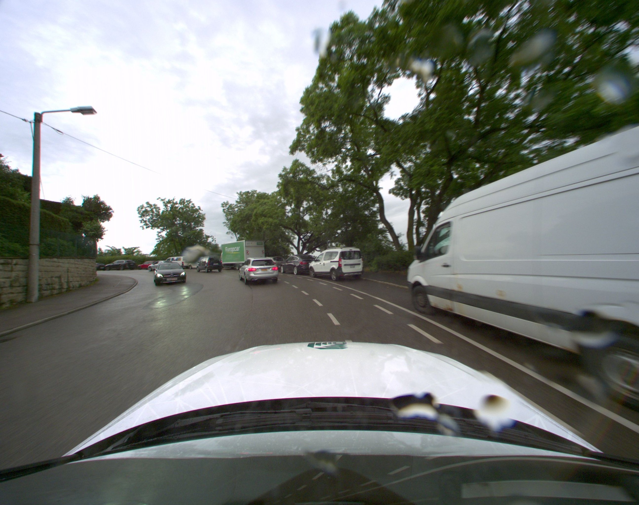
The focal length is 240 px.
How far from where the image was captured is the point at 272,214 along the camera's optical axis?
23.5 m

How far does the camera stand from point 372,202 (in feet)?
66.9

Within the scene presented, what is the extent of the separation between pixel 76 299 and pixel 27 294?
56.8 inches

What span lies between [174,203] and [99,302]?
37894mm

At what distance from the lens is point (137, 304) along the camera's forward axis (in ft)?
30.8

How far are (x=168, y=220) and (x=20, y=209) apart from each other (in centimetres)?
3671

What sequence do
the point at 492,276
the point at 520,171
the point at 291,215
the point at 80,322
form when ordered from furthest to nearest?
the point at 291,215, the point at 80,322, the point at 492,276, the point at 520,171

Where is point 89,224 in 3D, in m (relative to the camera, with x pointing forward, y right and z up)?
(16.23, -15.89, 1.78)

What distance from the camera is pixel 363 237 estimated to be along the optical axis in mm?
22620

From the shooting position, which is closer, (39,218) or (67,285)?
(39,218)

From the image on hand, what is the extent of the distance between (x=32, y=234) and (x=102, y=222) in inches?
328

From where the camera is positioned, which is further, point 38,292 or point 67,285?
point 67,285

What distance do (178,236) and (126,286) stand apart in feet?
96.2

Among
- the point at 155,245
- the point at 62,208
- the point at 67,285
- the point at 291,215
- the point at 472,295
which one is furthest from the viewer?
the point at 155,245

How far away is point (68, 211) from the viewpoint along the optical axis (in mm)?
15783

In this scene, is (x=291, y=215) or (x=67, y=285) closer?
(x=67, y=285)

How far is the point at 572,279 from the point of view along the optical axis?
2600 mm

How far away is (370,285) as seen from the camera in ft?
36.2

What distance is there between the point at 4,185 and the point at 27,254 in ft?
14.4

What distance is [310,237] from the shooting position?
35.5m

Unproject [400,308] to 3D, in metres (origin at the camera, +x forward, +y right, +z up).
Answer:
(6.40, 2.04, -1.51)

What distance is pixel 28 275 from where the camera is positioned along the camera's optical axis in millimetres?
9772

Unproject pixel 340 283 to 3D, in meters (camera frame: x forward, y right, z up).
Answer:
(12.07, 0.82, -1.61)
